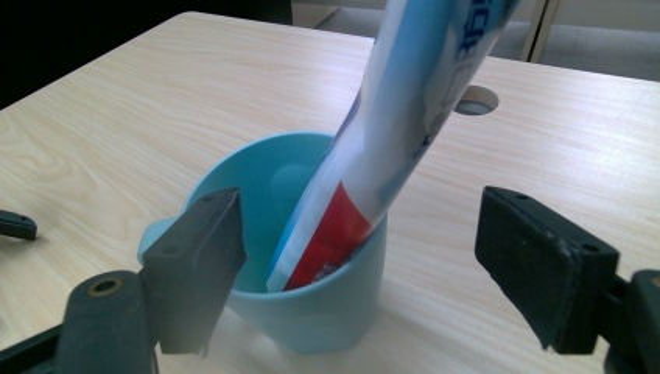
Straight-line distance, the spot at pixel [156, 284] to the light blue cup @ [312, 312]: 72 millimeters.
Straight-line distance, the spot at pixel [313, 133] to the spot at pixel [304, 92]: 231 millimeters.
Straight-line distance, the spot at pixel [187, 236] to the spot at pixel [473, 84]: 347 millimeters.
